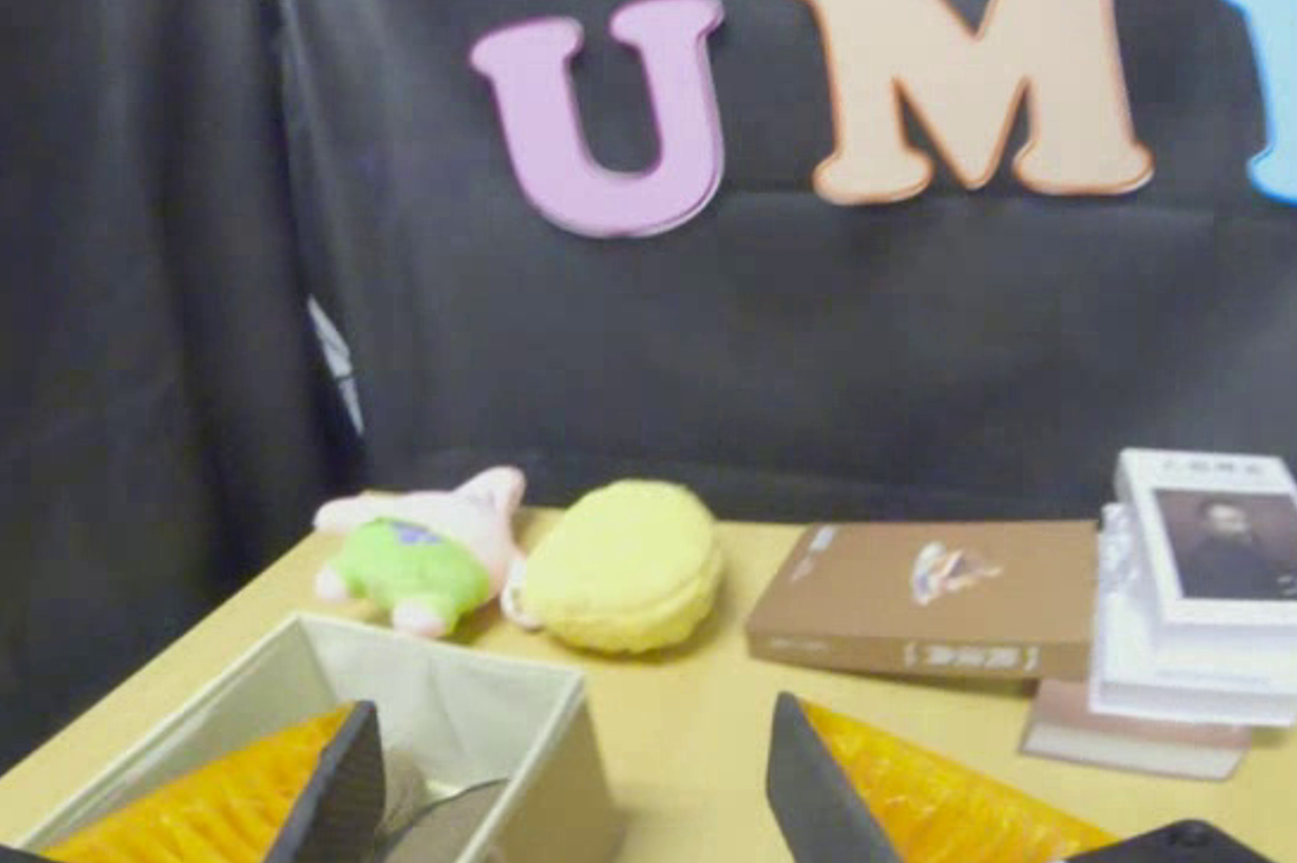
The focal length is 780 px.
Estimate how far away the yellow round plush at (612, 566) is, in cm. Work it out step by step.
Real span ~ 16.0 cm
Edge pixels: (525, 566), (721, 566)
Span in pixels = 721 - 525 = 196 px
Distance from the camera = focal length * real span / span in pixels = 780 * 16.0 / 196 = 63.7 cm
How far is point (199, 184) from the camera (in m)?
0.870
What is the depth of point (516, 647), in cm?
66.3
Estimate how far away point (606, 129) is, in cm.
87.4
